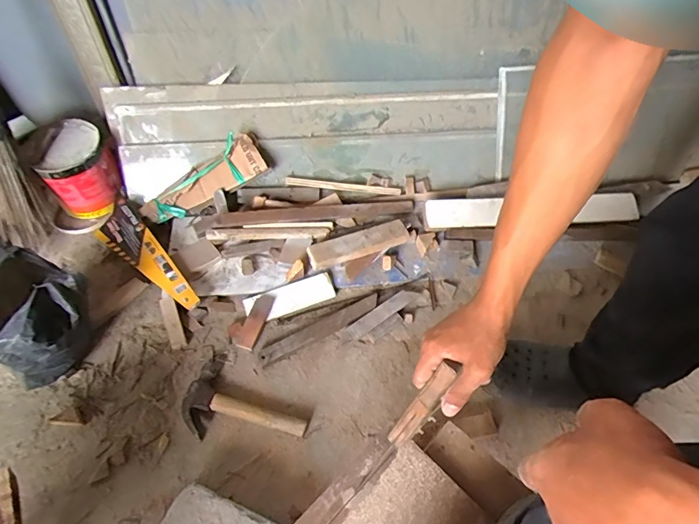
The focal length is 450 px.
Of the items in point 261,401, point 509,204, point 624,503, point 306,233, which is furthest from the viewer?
point 306,233

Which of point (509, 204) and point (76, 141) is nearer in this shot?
point (509, 204)

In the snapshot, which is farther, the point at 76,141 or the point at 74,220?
the point at 74,220

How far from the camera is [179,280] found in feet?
2.859

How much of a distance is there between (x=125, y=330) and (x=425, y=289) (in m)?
0.598

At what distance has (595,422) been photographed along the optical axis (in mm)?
226

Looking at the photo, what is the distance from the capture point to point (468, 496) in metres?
0.515

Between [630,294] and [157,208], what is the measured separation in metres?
0.893

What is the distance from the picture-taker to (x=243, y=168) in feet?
3.230

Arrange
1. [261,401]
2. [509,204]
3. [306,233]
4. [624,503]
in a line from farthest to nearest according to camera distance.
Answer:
1. [306,233]
2. [261,401]
3. [509,204]
4. [624,503]

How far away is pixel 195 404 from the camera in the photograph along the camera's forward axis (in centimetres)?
75.7

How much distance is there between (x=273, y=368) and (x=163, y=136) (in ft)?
1.814

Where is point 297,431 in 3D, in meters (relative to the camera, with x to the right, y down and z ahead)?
(-0.088, 0.286, 0.751)

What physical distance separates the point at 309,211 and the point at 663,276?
647 mm

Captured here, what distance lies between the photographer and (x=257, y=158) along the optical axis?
96.0 centimetres

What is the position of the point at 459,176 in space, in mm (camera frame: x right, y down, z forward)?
(265, -207, 1075)

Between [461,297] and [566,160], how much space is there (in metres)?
0.591

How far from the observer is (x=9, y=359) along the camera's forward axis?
69.0 centimetres

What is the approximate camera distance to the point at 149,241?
36.71 inches

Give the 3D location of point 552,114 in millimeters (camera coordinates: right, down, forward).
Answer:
(159, -116, 349)

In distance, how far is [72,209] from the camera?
0.961 metres

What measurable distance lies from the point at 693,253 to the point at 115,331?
36.44 inches

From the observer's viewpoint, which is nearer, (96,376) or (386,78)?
(96,376)
